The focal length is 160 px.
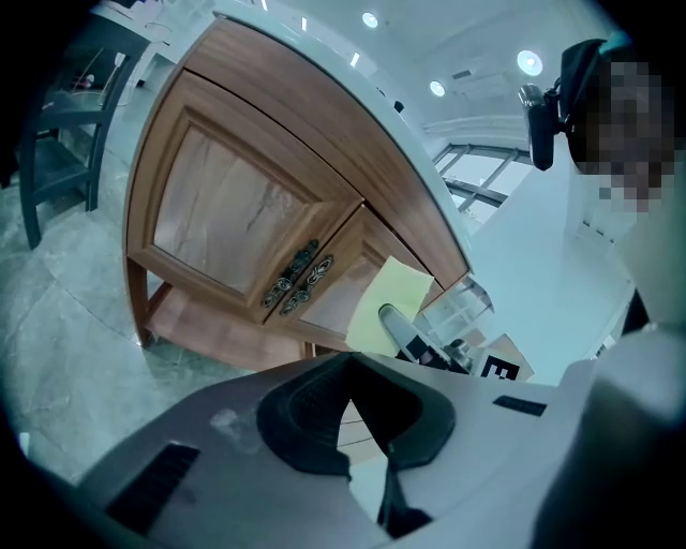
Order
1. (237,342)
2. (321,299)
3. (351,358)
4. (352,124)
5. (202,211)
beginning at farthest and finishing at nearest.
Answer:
(237,342), (321,299), (202,211), (352,124), (351,358)

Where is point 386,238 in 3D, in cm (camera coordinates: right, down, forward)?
(5.9, -4.9, 22.8)

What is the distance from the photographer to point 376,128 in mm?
142

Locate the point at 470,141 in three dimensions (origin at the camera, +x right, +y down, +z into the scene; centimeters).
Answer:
(381.9, -403.8, 339.5)

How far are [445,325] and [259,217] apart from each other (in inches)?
86.89

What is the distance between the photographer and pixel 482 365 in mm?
125

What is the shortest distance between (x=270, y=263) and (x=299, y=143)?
155 mm

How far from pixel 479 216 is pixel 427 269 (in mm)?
3607

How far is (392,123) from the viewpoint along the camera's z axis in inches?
5.45

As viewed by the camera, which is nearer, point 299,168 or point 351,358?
point 351,358

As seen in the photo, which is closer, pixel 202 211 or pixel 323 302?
pixel 202 211

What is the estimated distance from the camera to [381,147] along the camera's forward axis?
0.511ft

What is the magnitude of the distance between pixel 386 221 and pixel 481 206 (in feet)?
12.812

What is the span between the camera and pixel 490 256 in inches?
75.20

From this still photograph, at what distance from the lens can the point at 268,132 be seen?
126 millimetres

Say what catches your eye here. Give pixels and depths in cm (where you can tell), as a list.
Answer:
- handles [301,292]: 23.8 cm
- dark chair [59,139]

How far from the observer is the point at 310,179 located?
0.165 m

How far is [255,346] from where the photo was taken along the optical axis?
0.475m
